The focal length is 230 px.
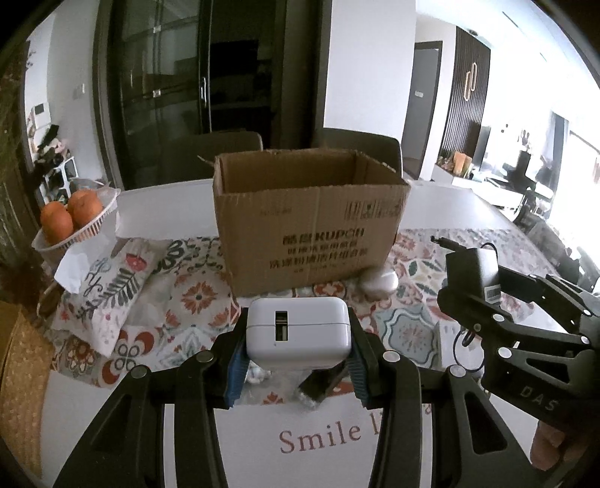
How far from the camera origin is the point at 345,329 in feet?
0.285

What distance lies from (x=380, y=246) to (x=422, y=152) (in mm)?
3192

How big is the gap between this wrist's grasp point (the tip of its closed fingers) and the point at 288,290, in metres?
0.190

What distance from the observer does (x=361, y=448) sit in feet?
0.531

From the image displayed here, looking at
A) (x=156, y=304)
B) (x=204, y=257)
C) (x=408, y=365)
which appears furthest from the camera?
(x=204, y=257)

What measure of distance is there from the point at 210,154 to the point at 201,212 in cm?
28.2

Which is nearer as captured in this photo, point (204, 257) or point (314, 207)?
point (314, 207)

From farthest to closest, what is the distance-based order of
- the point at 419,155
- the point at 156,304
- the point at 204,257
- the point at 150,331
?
1. the point at 419,155
2. the point at 204,257
3. the point at 156,304
4. the point at 150,331

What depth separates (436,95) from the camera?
196.5 centimetres

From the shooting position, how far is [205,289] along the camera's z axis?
1.020 feet

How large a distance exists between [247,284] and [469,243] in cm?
50.2

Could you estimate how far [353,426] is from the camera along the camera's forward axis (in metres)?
0.181

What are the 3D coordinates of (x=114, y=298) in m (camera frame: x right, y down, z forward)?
(-0.238, 0.057, 0.226)

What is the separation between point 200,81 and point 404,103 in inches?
53.60

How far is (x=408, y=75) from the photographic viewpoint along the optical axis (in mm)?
1075

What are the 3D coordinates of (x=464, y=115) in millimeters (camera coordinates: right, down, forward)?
(2052, -1717, 1878)

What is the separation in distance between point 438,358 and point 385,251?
16.8 cm

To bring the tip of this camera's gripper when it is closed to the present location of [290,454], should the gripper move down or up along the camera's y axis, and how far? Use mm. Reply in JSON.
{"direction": "down", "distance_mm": 154}

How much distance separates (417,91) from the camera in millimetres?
2602

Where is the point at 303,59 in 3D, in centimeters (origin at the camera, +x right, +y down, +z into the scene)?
(4.4, -131.8, 113.6)

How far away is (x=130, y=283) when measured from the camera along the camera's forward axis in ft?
0.852

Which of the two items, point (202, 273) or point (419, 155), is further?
point (419, 155)

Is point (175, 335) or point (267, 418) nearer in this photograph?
point (267, 418)

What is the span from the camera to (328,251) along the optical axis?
290 millimetres

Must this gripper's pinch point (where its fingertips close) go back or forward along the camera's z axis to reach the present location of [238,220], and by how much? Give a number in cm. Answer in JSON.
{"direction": "forward", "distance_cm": 10.0}

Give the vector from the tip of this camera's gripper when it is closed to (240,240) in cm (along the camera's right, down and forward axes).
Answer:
(-6.2, -5.1, 11.6)

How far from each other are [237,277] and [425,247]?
358 mm
